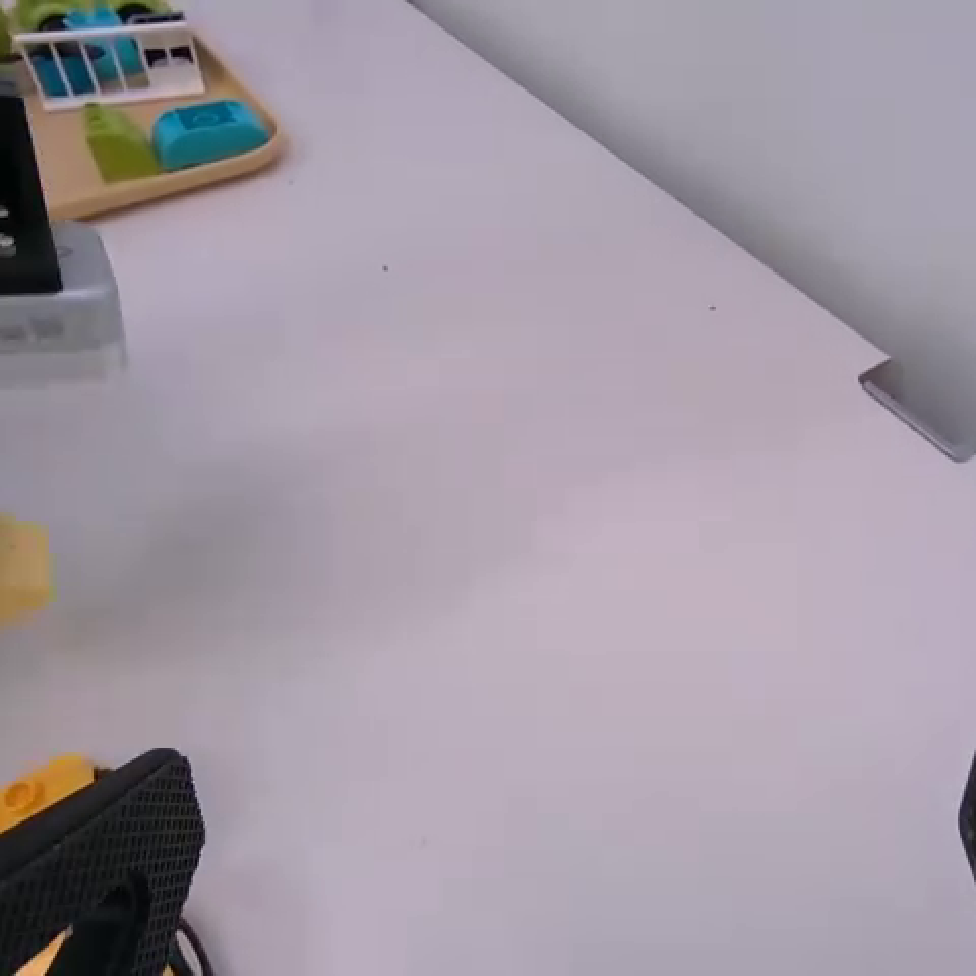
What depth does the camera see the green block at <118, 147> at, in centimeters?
approx. 44.4 centimeters
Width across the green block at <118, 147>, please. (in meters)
approx. 0.028 meters
